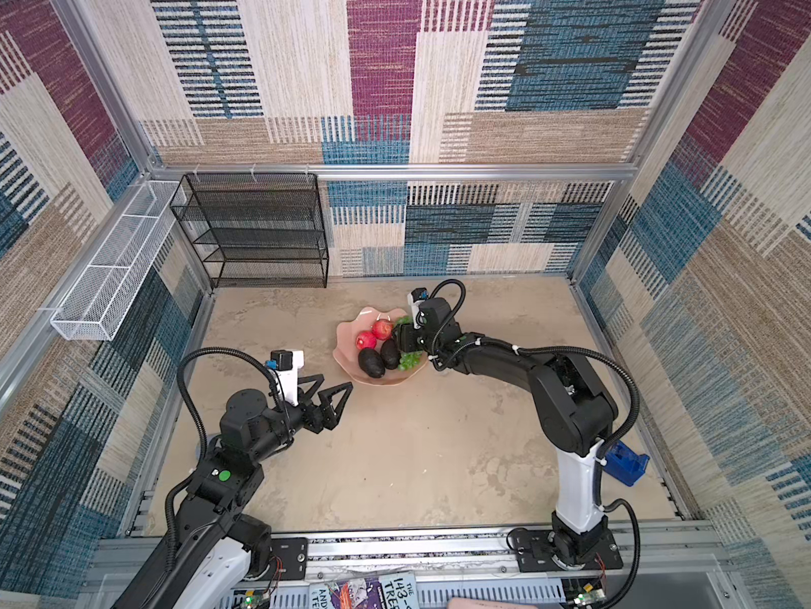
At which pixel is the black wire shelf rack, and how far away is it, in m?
(243, 230), 1.124 m
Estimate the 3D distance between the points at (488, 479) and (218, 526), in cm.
56.9
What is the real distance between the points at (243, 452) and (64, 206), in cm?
57.5
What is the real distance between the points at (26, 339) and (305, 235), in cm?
69.6
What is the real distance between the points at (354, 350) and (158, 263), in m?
0.56
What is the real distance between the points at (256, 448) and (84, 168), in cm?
65.0
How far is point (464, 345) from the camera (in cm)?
72.6
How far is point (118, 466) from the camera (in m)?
0.83
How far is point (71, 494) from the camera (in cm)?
71.1
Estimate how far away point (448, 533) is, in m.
0.79
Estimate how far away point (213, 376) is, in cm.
102.7
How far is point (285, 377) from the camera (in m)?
0.64
